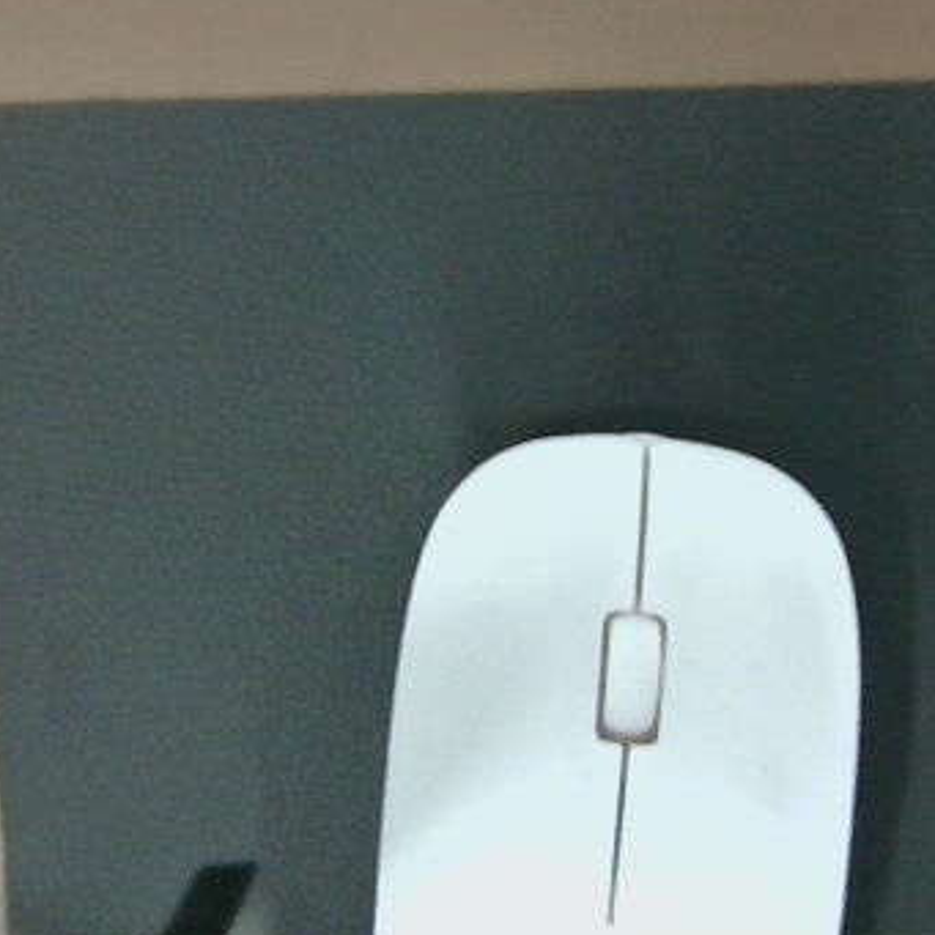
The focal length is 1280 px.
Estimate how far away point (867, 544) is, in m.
0.17
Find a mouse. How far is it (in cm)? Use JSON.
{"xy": [623, 755], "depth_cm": 15.6}
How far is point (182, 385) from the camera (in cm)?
17.0
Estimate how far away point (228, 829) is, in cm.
18.1
